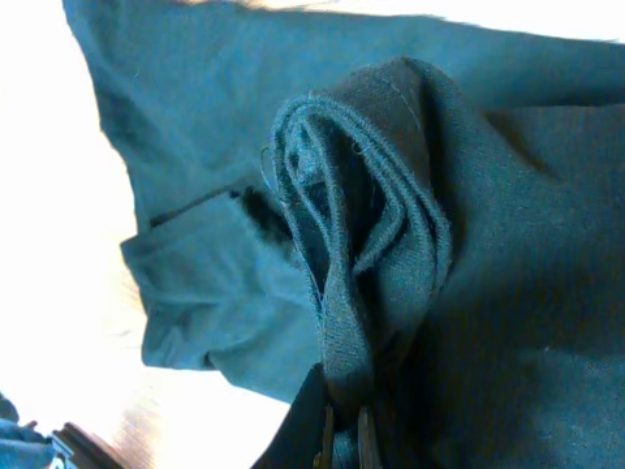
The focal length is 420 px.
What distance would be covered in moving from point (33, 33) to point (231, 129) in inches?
9.46

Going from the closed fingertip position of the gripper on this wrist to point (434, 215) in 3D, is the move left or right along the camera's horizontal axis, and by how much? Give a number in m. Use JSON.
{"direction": "right", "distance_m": 0.018}

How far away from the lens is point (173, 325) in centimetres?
29.4

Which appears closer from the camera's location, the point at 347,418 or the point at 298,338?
the point at 347,418

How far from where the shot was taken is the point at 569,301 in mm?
125

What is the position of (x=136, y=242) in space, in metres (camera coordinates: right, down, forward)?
(-0.113, 0.005, 0.282)

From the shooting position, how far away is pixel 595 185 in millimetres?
118

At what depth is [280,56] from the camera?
0.185m

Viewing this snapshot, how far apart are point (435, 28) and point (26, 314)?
556 millimetres

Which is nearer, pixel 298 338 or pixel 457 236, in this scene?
pixel 457 236

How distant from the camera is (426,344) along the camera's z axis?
132 mm

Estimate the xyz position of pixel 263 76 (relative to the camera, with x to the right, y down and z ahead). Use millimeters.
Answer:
(-21, -71, 190)

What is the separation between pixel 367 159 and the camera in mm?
86

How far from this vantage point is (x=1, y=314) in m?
0.571

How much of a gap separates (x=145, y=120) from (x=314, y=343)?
0.526 ft

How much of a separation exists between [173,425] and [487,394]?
334 millimetres

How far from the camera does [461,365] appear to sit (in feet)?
0.436

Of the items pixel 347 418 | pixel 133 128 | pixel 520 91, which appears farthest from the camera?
pixel 133 128

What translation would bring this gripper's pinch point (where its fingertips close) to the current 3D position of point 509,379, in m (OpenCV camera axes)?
(0.057, 0.013, 0.037)

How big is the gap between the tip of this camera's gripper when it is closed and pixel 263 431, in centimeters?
24.5

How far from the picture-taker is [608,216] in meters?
0.118

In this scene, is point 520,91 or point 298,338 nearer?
point 520,91

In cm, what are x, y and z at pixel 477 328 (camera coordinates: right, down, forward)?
(5.3, 3.0, 13.2)

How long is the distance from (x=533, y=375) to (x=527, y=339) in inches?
0.46

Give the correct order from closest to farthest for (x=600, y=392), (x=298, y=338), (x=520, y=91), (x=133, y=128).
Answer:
1. (x=600, y=392)
2. (x=520, y=91)
3. (x=298, y=338)
4. (x=133, y=128)

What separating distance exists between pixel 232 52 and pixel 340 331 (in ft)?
0.511

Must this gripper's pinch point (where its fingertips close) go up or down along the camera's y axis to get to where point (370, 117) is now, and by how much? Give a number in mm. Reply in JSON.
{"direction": "up", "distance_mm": 57}
